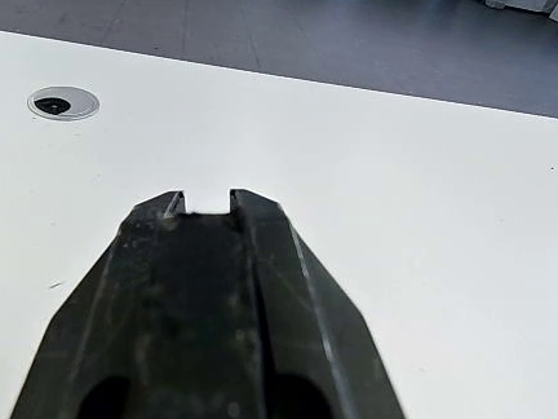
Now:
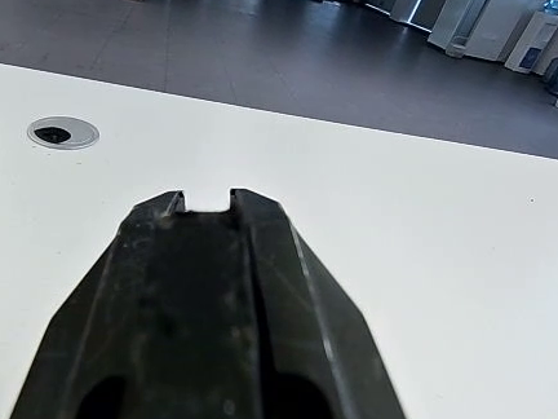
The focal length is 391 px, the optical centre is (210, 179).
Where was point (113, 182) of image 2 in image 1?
[110, 155]
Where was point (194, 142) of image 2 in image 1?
[196, 112]
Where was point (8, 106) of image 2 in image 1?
[10, 77]
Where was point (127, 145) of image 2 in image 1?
[127, 115]
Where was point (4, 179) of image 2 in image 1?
[3, 152]
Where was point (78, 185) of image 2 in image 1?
[75, 158]
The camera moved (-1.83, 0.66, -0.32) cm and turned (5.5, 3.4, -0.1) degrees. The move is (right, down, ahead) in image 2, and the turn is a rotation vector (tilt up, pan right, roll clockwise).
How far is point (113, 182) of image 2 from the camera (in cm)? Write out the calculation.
Match in image 1: (110, 155)
Lens distortion: small
Without the rotation = (110, 155) rotated by (-5.5, -3.4, 0.1) degrees = (85, 192)
Disparity in x = 85 - 113 = -28 px
Pixels from centre = 85 - 210 = -125 px
Depth = (focal length · move right - pixels from centre · move ahead) / disparity = (391 · (-1.83) - (-125) · (-0.32)) / (-28) = (-715.53 - 40) / (-28) = -755.53 / (-28) = 27.0 cm
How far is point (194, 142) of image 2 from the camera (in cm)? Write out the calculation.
Match in image 1: (196, 112)
Lens distortion: small
Without the rotation = (196, 112) rotated by (-5.5, -3.4, 0.1) degrees = (173, 150)
Disparity in x = 173 - 194 = -21 px
Pixels from centre = 173 - 210 = -37 px
Depth = (focal length · move right - pixels from centre · move ahead) / disparity = (391 · (-1.83) - (-37) · (-0.32)) / (-21) = (-715.53 - 11.84) / (-21) = -727.37 / (-21) = 34.6 cm
